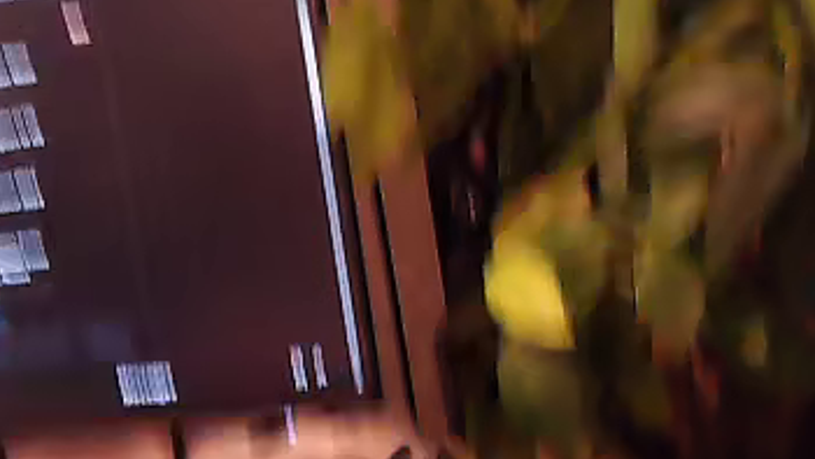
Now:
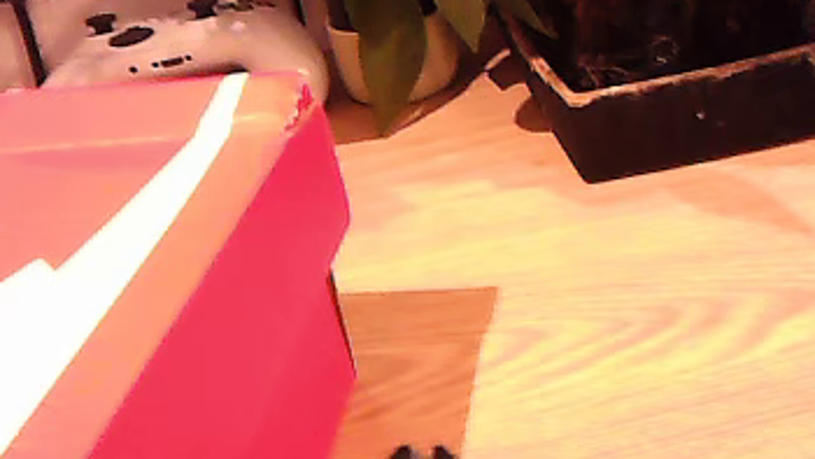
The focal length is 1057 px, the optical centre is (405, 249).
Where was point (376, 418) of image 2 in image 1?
out of view
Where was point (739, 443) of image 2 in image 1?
out of view
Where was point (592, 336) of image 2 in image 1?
out of view
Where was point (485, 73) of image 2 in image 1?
out of view
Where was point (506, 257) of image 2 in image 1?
out of view
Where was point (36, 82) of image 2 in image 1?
out of view
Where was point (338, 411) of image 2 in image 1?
out of view
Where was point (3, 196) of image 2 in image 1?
out of view
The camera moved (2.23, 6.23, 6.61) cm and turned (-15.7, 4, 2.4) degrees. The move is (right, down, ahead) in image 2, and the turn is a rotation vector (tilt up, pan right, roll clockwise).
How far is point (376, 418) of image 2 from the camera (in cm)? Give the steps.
Match in image 1: out of view, so can't triangulate
Estimated depth ≈ 34.4 cm
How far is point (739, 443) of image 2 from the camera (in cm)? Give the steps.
Match in image 1: out of view, so can't triangulate
Estimated depth ≈ 30.4 cm
